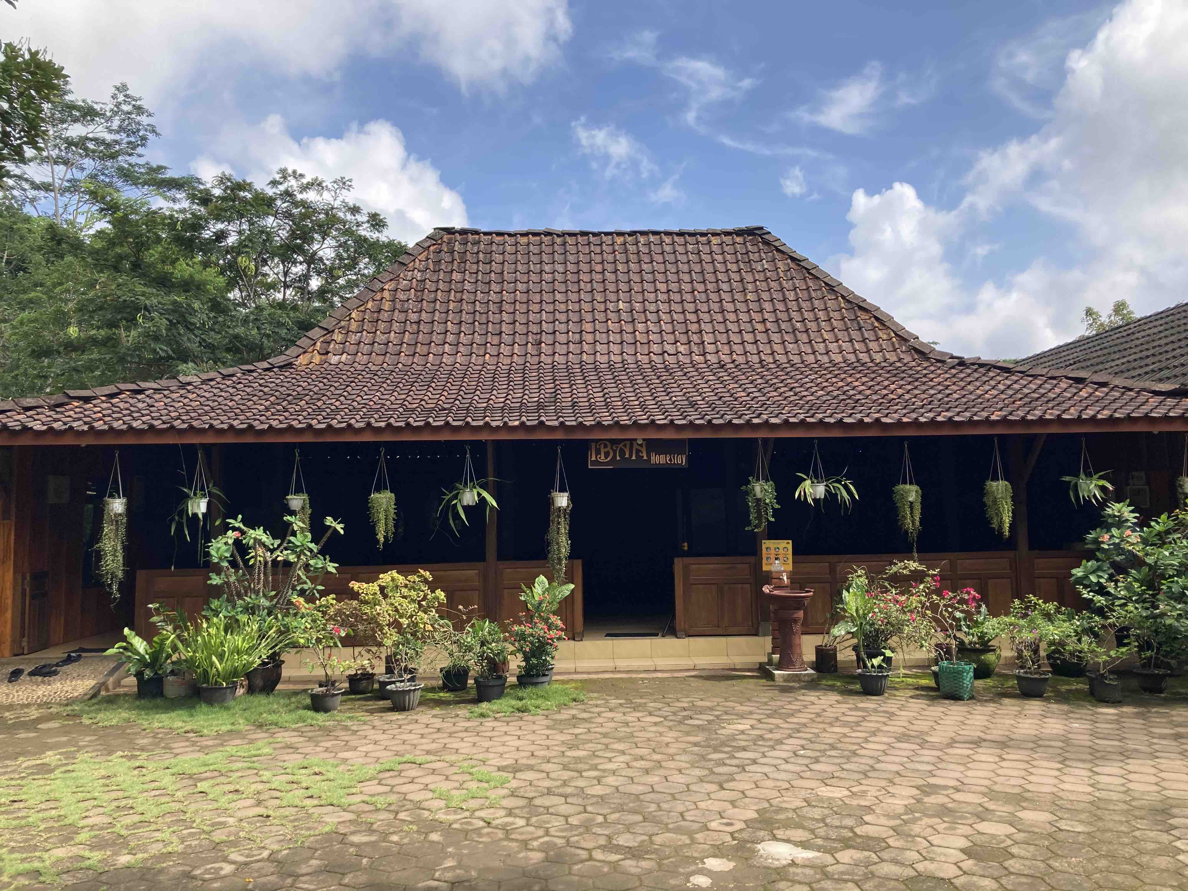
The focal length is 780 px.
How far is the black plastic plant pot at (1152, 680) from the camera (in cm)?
774.2
